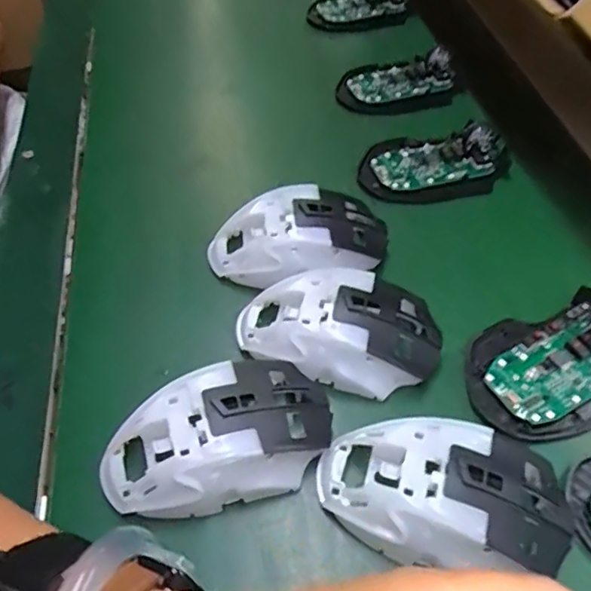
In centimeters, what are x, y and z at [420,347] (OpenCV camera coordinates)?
(6.9, 2.9, 31.5)

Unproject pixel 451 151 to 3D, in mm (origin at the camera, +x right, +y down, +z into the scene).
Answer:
(119, -110, 433)

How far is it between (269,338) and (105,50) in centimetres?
38.3

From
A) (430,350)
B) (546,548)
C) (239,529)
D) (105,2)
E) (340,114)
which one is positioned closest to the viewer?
(546,548)

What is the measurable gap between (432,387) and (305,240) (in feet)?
0.380

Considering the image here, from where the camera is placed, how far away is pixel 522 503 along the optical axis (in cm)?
25.0

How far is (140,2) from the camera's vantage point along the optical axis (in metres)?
0.604

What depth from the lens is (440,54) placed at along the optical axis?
0.496 metres

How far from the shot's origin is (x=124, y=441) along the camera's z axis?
281 millimetres

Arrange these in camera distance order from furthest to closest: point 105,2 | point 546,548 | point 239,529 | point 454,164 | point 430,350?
point 105,2 → point 454,164 → point 430,350 → point 239,529 → point 546,548

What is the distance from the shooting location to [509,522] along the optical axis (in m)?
0.245

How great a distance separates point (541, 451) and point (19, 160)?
0.412m

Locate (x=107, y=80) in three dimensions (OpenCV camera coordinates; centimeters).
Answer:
(-17.3, -19.8, 52.3)

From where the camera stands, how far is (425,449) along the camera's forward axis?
262mm

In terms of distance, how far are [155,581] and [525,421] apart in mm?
206

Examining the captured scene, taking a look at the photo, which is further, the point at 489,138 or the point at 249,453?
the point at 489,138

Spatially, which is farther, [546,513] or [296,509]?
[296,509]

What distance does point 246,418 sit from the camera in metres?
0.270

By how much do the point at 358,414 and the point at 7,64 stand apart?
66.7 cm

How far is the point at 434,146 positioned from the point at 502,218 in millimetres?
77

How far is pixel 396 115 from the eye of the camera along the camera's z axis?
48.6 centimetres

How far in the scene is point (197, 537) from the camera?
0.914ft
